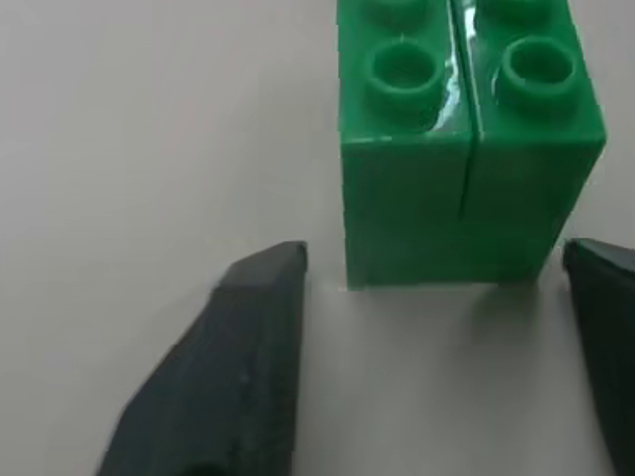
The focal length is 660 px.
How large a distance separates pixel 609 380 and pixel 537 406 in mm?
11

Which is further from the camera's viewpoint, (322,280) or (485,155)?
(322,280)

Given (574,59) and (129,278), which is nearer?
(574,59)

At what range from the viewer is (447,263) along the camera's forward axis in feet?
0.325

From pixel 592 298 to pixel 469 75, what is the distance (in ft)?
0.126

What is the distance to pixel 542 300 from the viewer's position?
0.329ft

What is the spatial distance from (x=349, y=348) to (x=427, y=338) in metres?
0.012

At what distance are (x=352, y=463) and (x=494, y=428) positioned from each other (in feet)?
0.067

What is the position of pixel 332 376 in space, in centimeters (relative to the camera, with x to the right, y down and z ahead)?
(0.2, 2.1, 9.9)

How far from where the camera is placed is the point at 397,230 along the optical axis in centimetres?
9.1

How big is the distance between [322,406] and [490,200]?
3.9cm

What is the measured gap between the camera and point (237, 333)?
77mm

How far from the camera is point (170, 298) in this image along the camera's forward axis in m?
0.108

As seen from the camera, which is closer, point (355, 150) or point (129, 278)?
point (355, 150)

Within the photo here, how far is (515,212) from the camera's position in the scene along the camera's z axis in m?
0.086

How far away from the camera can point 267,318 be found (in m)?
0.082

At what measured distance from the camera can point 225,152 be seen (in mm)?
121

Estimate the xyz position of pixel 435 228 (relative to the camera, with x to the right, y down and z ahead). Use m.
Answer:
(0.016, -0.001, 0.090)

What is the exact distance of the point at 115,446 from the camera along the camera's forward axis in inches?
2.58

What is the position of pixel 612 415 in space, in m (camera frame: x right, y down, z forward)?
(0.040, 0.024, 0.087)

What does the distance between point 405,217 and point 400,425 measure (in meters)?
0.030
